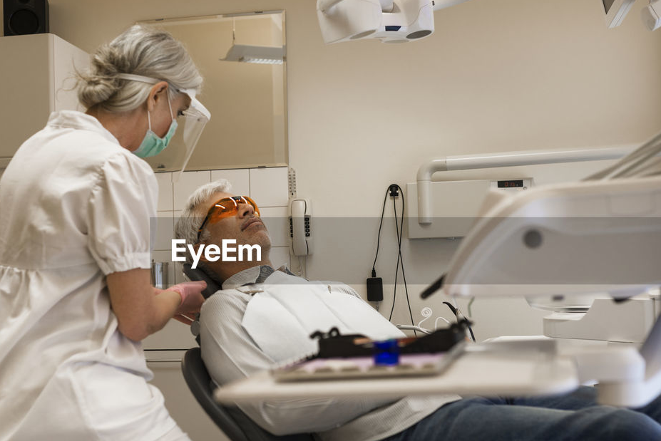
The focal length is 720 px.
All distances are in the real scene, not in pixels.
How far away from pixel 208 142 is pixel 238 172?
20cm

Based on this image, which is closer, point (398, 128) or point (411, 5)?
point (411, 5)

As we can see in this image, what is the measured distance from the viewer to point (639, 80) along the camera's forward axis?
3122mm

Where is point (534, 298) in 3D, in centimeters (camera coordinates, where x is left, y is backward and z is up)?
(-28, -101, -11)

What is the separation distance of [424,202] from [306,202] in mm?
516

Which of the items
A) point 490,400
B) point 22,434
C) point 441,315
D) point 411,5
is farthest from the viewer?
point 441,315

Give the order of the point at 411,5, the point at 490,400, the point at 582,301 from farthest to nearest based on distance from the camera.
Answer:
the point at 582,301 → the point at 411,5 → the point at 490,400

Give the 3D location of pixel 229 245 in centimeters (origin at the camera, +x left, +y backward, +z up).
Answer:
(30, -210, -7)

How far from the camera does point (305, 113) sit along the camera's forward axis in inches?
130

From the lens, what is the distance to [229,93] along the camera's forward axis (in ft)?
10.9

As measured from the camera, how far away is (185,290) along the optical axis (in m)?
1.68

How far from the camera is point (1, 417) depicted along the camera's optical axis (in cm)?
121

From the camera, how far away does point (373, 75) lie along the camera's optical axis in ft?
10.8

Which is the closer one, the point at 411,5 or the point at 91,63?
the point at 91,63

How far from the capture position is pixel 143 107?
62.1 inches

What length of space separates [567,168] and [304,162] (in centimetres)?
113

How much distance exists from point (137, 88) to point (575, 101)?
7.17ft

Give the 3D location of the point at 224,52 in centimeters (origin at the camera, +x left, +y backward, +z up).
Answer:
(50, -335, 78)

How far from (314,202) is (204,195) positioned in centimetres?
113

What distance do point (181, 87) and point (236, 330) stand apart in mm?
567

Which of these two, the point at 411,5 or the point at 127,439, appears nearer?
the point at 127,439

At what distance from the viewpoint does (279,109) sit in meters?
3.30

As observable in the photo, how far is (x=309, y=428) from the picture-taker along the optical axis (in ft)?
4.45
